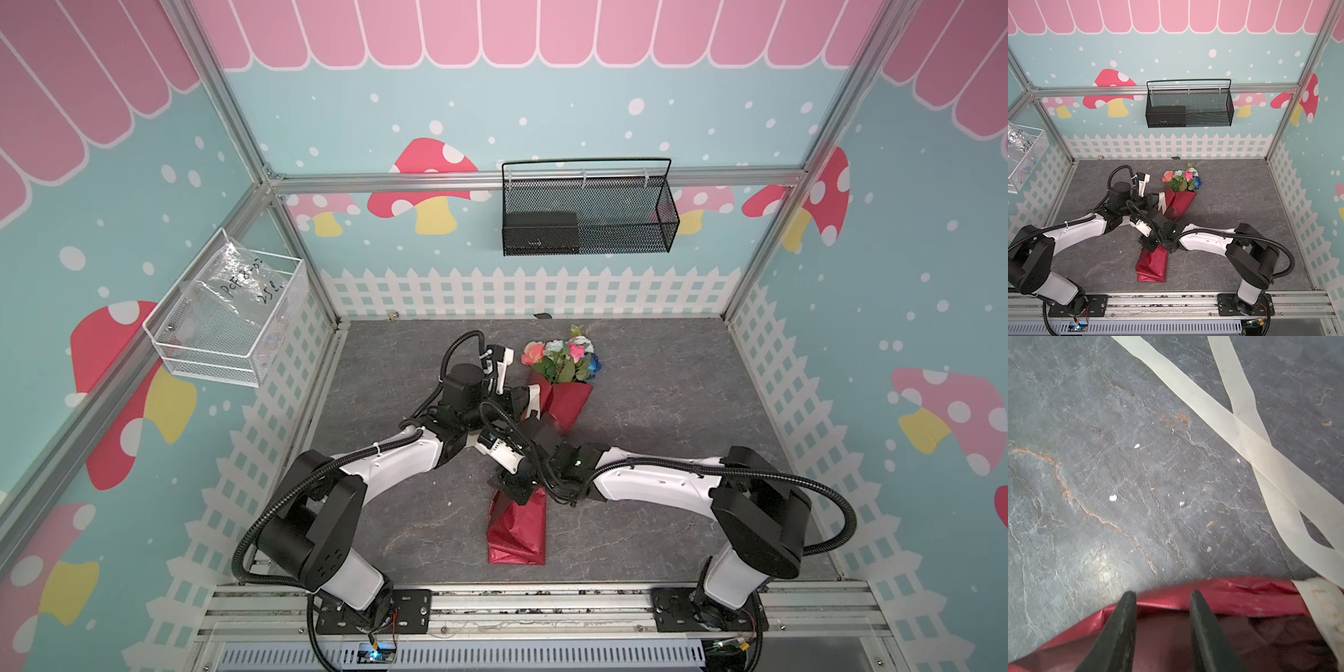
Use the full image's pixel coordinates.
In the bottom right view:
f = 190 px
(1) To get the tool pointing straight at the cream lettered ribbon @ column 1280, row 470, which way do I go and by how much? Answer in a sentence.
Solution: Aligning the claw with the cream lettered ribbon @ column 1280, row 470 in the gripper's frame takes 11.3cm right and 2.9cm up.
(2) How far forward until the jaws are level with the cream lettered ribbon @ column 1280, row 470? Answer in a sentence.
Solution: The gripper's remaining advance to be level with the cream lettered ribbon @ column 1280, row 470 is 11.3cm.
